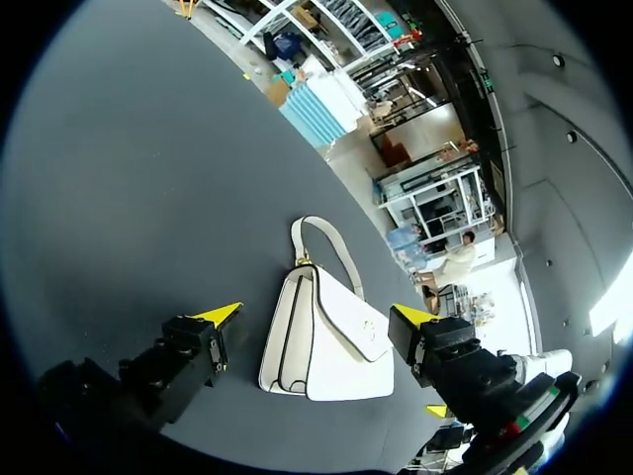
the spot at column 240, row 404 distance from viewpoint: 136mm
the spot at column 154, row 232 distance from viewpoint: 136mm
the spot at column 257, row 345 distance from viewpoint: 179mm
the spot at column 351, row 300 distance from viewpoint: 242mm
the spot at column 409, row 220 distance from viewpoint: 3840mm
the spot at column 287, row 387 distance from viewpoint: 142mm
